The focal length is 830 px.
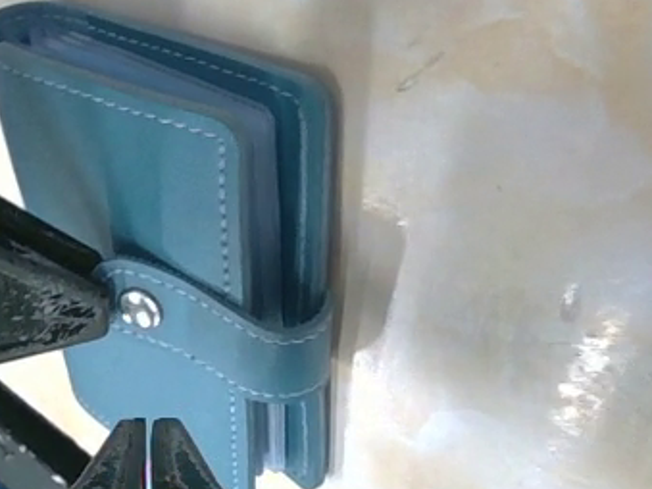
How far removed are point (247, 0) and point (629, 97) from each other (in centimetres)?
6.1

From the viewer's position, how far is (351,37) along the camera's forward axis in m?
0.13

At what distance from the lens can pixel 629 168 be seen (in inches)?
4.57

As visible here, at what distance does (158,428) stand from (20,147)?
0.233 ft

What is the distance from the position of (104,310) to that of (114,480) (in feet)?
0.20

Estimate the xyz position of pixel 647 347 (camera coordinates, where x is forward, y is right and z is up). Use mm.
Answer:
(128, 45, -15)

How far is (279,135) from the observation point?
0.14 meters

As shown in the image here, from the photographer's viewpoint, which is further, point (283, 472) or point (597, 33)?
point (283, 472)

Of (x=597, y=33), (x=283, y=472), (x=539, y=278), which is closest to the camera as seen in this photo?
(x=597, y=33)

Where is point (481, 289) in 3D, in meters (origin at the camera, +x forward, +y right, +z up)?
(0.140, 0.024, -0.008)

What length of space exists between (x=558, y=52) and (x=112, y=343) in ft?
0.39

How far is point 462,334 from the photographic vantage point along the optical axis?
0.15 metres

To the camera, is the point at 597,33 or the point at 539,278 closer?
the point at 597,33

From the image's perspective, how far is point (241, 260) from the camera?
0.14 m

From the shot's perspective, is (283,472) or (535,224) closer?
(535,224)

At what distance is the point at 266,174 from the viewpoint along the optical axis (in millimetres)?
139

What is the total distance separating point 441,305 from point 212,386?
0.172 feet

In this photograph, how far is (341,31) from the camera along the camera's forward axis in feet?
0.43

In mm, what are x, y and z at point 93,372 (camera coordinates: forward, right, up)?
(205, -59, -33)

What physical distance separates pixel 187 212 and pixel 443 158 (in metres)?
0.04

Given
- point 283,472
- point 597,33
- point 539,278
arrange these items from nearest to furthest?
point 597,33, point 539,278, point 283,472

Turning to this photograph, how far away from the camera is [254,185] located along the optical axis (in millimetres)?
139

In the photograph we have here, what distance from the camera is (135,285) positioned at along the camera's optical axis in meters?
0.16
